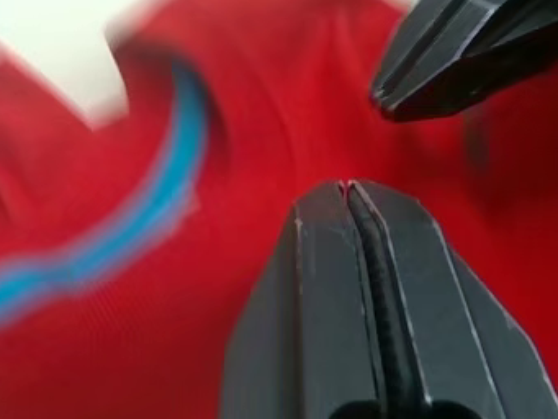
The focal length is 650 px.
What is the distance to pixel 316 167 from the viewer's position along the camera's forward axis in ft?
0.545

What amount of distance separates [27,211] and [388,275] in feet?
0.390

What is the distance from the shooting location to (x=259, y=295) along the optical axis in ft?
0.235

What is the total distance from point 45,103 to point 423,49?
12.6 centimetres

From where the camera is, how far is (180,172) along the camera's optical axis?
168mm

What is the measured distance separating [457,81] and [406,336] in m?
0.087

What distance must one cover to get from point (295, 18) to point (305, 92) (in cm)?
4.2

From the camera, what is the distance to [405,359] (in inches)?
2.46

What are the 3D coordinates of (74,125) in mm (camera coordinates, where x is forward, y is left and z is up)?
(194, 62, 26)

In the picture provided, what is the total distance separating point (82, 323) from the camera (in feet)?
0.401

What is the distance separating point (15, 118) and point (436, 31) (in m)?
0.129

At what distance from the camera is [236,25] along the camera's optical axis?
0.704ft

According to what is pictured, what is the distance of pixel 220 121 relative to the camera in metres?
0.183

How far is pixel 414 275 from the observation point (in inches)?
2.74

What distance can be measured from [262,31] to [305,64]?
0.072ft

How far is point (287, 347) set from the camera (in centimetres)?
6.5

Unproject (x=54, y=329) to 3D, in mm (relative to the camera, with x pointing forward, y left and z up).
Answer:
(120, 41, -22)

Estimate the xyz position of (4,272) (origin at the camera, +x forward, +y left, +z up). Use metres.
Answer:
(0.141, 0.060, -0.014)
